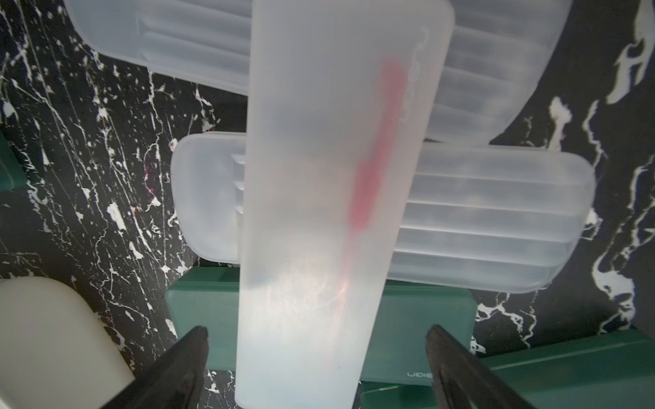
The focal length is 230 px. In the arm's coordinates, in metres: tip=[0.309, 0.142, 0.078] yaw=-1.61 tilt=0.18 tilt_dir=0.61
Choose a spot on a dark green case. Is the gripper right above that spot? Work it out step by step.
Dark green case: pixel (203, 296)
Going straight down, the gripper lands at: (324, 296)
Gap right in the picture ≈ -0.081 m
Gap up in the picture ≈ -0.022 m
Picture right, in the arm's axes = (cos(yaw), sin(yaw)) = (cos(-1.61), sin(-1.61)) = (-0.039, -0.999)
Picture up, in the arm's axes = (-sin(yaw), cos(yaw)) = (0.999, -0.039)
Move = gap right · picture right + gap up · picture up = -0.081 · (-0.039, -0.999) + (-0.022) · (0.999, -0.039) = (-0.019, 0.082) m
Goal = tip + move = (0.309, 0.142) + (-0.019, 0.082) = (0.290, 0.224) m
Length of the move = √((-0.019)² + 0.082²) = 0.084 m
Lined up (within 0.02 m)? 0.084 ≥ 0.02, so no
